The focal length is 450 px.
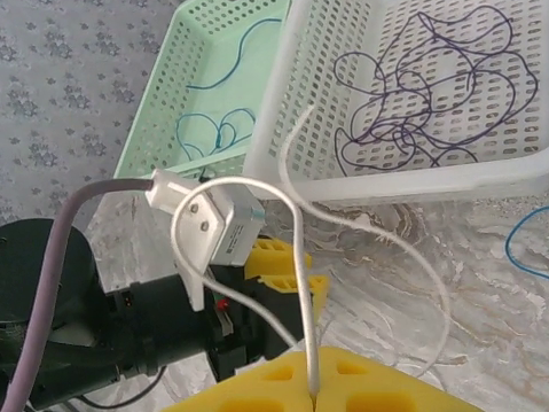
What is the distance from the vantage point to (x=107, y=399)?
54.4 centimetres

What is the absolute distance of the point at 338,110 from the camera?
1.521ft

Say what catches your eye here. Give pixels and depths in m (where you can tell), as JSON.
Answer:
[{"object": "pale white cable", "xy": [302, 282]}, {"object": "white perforated plastic basket", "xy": [456, 180], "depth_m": 0.258}]

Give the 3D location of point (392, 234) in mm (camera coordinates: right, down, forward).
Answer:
(101, 24, 376)

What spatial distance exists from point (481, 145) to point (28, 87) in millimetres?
703

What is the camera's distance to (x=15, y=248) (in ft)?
0.728

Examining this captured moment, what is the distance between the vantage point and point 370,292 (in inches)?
15.07

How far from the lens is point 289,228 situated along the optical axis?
1.560ft

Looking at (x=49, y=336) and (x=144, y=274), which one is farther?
(x=144, y=274)

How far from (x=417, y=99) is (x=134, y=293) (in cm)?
31.3

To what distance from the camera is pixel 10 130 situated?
0.738 m

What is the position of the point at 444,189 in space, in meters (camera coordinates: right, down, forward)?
(0.103, -0.010, 0.265)

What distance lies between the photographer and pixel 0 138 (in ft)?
2.392

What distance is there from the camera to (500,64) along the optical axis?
0.388 m

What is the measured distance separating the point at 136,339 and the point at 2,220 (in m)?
0.587

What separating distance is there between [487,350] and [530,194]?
0.119 metres

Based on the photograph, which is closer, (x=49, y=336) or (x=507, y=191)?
(x=49, y=336)

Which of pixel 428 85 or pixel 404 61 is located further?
pixel 404 61
